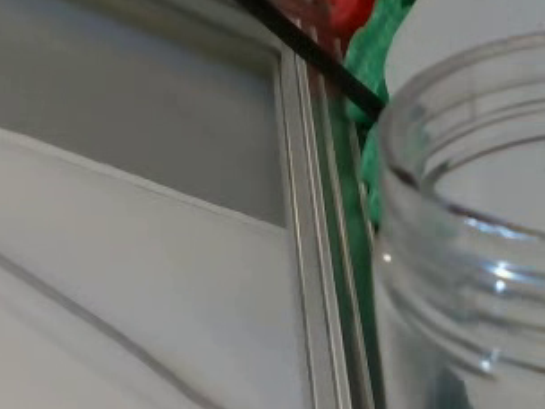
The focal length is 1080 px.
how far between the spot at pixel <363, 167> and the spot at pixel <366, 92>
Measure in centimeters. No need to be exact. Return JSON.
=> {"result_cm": 12}
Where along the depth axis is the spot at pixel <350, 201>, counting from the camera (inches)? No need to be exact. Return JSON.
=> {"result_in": 36}
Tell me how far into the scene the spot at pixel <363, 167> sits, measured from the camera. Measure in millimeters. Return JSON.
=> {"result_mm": 940}
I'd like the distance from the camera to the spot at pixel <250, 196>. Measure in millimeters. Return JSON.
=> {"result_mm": 988}
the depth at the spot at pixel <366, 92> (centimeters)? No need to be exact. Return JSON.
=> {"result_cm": 83}
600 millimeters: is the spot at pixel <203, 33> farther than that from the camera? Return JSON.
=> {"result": true}
